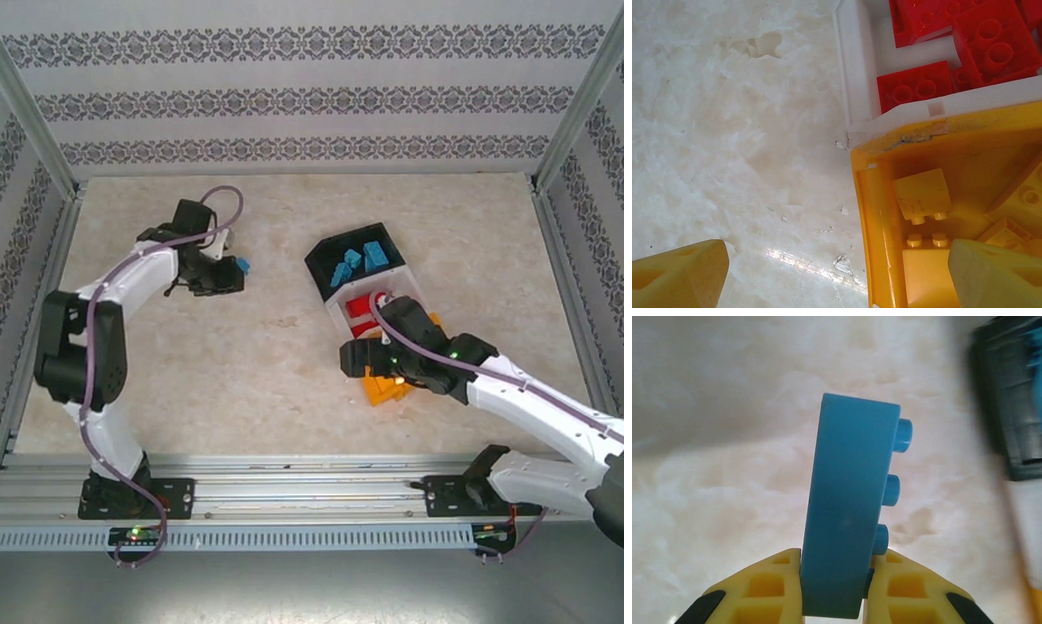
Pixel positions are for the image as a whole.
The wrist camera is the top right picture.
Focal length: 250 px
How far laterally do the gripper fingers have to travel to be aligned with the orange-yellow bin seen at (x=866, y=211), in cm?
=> right: 1.9 centimeters
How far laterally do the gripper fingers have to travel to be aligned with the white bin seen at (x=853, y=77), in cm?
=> right: 1.1 centimeters
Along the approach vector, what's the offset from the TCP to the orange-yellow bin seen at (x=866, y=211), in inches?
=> 2.6 inches
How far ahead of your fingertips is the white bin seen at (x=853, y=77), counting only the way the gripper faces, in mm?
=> 112 millimeters
